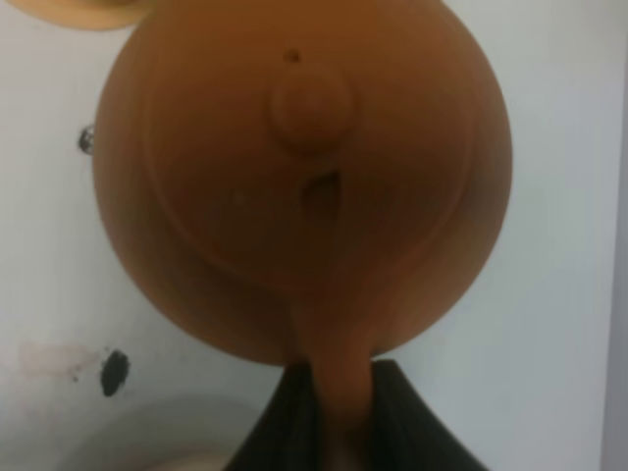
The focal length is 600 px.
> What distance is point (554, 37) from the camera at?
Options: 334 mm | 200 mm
334 mm
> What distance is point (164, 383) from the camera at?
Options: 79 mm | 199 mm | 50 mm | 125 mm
199 mm
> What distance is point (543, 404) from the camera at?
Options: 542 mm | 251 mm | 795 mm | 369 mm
369 mm
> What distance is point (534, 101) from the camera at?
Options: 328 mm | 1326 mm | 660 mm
328 mm
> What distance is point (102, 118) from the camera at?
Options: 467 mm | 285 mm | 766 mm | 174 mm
174 mm
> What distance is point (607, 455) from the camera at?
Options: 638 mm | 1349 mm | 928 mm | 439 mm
439 mm
